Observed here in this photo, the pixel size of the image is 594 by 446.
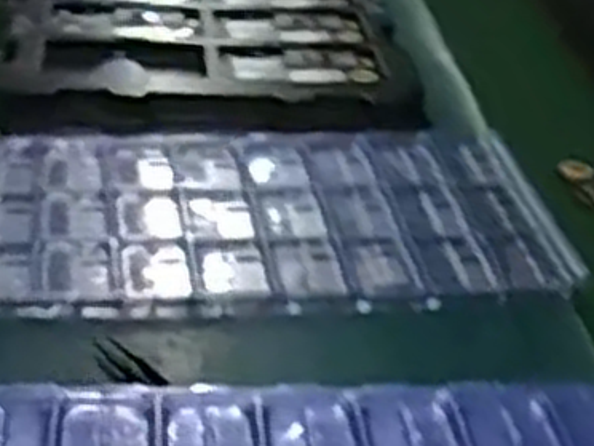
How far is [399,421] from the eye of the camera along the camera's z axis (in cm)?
58.1

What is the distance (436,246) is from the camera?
0.796 m

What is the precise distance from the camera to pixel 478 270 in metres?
0.774

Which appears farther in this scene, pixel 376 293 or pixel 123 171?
pixel 123 171

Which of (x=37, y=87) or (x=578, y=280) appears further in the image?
(x=37, y=87)

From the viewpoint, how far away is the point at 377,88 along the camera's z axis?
974mm

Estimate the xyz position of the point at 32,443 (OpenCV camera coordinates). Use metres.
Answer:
(-0.117, 0.098, 0.544)

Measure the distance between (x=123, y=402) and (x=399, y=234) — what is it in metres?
0.286

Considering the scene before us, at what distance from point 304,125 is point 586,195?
213 mm

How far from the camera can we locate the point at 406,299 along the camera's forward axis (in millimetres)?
739

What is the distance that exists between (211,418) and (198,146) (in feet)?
1.137

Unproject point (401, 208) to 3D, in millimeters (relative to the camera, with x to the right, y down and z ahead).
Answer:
(70, -10, 836)

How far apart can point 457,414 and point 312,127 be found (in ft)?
1.275

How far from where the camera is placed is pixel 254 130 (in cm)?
91.7

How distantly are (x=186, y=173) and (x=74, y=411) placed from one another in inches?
12.40

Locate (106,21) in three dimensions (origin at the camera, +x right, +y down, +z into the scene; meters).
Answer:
(-0.168, -0.176, 1.080)

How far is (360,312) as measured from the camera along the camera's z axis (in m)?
0.726

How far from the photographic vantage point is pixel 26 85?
0.913 metres

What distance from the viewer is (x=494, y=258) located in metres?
0.790

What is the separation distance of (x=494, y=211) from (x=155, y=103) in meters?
0.273
